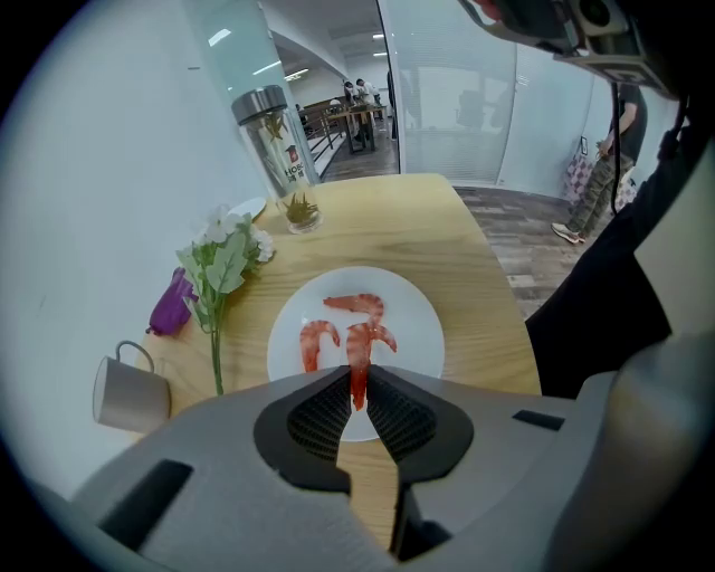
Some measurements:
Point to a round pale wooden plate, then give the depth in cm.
not visible

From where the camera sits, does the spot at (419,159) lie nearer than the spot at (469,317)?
no

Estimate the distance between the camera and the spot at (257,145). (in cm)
15 cm

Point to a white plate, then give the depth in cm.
(416,324), 13 cm

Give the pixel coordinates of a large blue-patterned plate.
can't see any large blue-patterned plate

